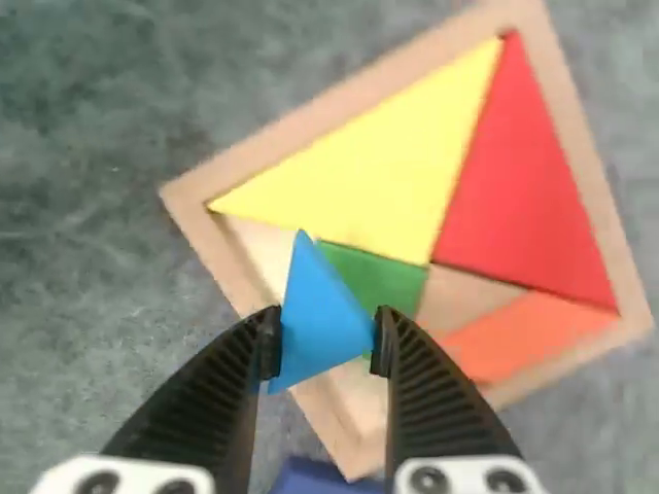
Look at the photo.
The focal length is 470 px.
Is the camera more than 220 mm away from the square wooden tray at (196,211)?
No.
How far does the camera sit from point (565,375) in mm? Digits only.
182
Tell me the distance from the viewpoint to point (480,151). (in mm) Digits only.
143
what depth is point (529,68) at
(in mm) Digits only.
140
